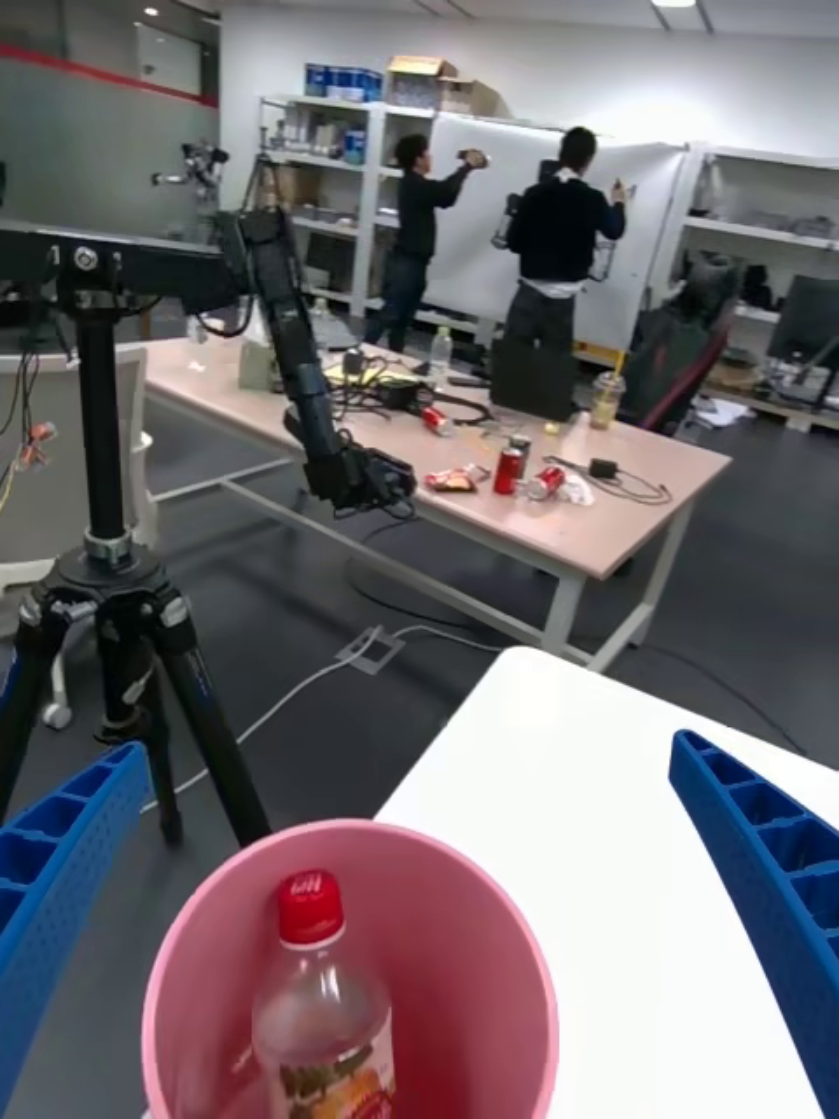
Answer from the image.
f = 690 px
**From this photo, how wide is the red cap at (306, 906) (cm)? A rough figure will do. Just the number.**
3

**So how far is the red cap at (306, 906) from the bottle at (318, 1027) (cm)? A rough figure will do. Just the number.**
5

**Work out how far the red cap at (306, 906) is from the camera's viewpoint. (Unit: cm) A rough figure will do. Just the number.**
33

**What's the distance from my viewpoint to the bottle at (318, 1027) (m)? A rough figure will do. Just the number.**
0.31

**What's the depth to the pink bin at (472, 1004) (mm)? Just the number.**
338

